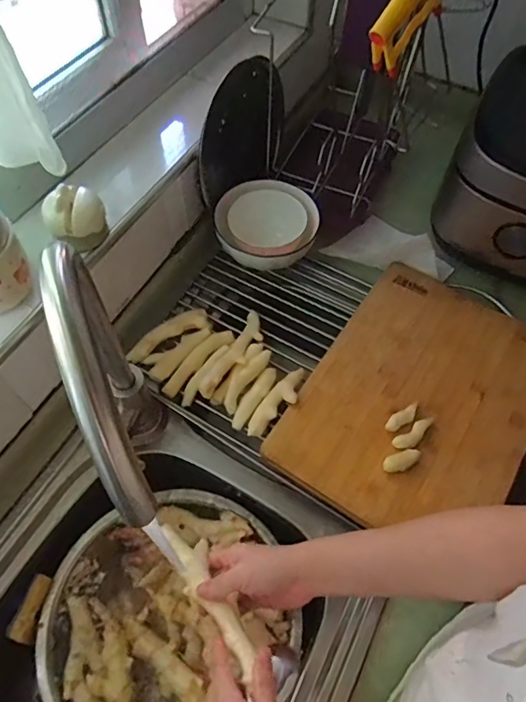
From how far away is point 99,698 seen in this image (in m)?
0.56

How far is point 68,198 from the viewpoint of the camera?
0.55 metres

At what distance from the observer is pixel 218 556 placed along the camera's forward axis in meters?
0.52

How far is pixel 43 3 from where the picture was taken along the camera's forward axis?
3.569 feet

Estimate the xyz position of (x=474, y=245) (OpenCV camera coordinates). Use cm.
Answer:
(31.3, -15.6, 73.0)

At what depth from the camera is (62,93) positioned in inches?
29.00

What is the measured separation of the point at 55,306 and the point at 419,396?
496mm

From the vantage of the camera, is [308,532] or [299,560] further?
[308,532]

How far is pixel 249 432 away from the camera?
24.91 inches

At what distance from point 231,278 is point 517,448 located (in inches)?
18.18

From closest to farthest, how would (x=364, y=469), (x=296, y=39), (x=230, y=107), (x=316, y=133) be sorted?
(x=364, y=469), (x=230, y=107), (x=296, y=39), (x=316, y=133)

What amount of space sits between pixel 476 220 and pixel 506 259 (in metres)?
0.07

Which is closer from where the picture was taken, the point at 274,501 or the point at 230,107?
the point at 274,501

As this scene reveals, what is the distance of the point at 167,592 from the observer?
59.2 cm

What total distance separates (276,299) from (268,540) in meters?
0.34

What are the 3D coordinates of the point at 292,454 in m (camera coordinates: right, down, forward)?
(0.035, 0.124, 0.597)

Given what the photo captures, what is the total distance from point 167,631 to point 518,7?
40.34 inches

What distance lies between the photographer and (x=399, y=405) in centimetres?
64.4

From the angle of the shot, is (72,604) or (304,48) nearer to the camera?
(72,604)

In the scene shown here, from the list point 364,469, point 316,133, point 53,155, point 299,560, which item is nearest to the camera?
point 53,155

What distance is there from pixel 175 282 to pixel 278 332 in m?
0.17

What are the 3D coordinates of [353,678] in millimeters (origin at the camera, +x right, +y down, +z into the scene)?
(95, 341, 514)

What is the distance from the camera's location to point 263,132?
2.443 ft
